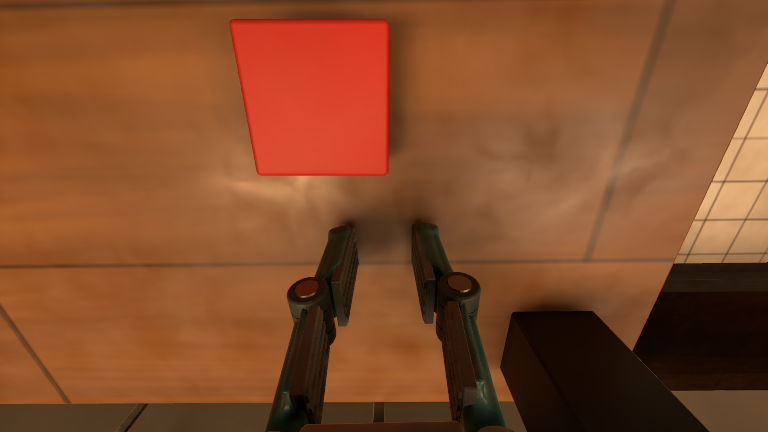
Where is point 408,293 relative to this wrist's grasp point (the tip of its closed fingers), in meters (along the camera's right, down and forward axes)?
(0.014, 0.024, 0.027)

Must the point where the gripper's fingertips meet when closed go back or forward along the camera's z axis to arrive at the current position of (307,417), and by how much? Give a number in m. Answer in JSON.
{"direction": "back", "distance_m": 0.062}

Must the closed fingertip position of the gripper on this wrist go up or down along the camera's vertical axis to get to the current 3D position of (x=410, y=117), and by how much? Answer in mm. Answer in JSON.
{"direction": "up", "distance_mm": 66}

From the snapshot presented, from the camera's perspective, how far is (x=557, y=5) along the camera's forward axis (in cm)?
10.7

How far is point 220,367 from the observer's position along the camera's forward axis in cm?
18.8

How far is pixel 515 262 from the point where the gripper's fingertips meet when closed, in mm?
75

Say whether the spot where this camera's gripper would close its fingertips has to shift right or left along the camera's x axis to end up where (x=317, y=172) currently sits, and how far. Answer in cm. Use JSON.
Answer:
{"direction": "left", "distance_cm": 2.5}

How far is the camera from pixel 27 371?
0.190 metres

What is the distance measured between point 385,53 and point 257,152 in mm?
56

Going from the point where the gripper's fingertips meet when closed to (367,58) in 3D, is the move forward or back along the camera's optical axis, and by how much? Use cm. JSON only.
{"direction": "back", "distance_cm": 4.6}

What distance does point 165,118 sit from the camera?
12.4cm

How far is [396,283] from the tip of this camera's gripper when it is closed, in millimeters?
31

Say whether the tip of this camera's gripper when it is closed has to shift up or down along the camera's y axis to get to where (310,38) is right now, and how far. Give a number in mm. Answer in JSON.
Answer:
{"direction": "up", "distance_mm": 77}

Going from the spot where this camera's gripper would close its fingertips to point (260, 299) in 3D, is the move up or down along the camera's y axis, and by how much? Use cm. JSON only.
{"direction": "down", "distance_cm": 2.8}

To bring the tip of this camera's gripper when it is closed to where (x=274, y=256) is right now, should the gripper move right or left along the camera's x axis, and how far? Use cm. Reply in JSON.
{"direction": "left", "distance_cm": 6.1}

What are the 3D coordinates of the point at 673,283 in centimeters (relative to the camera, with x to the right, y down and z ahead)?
(114.2, 26.6, 108.8)

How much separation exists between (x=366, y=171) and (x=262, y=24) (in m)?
0.055

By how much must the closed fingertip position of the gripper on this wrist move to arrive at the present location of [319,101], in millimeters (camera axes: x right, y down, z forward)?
(-22, -60, -41)

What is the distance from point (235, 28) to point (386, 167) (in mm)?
64

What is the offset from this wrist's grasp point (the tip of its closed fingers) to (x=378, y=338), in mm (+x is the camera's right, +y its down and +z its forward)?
(-4, 57, 42)
